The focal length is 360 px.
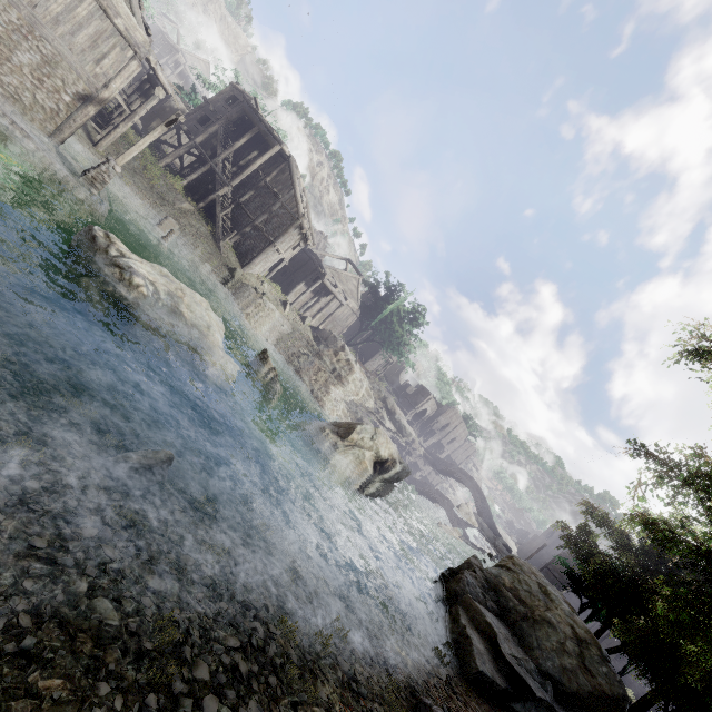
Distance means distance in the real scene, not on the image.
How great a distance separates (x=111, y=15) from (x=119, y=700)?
69.7 feet

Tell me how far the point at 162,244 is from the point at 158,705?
21686mm

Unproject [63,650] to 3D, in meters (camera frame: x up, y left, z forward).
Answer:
(-2.76, 2.74, 3.34)

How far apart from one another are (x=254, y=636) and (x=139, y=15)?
2167 centimetres

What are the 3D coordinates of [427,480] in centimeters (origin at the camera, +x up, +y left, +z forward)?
(-1736, -1004, 4981)

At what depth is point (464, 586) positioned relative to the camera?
1409 cm

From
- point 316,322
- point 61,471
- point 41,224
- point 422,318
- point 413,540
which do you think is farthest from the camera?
point 422,318

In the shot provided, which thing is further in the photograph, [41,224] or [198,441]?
[41,224]

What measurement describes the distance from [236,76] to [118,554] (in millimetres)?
43323

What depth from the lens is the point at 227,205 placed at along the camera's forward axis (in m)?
29.6

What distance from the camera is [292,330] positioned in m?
33.6

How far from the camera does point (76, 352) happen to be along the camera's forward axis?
835 cm

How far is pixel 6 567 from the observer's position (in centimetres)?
359

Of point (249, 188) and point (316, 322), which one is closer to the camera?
point (249, 188)

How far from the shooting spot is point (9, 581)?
3508 mm

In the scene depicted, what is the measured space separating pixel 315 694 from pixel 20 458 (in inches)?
210

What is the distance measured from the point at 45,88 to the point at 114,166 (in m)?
3.62

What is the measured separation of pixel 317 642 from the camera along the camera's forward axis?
639cm

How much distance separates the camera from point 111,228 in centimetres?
1634

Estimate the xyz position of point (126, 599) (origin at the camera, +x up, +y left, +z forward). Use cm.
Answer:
(-292, 276, 428)

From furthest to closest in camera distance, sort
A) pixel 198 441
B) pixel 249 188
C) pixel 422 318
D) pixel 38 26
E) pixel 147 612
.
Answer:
1. pixel 422 318
2. pixel 249 188
3. pixel 38 26
4. pixel 198 441
5. pixel 147 612

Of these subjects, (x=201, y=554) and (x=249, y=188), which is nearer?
(x=201, y=554)

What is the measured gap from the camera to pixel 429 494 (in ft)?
140
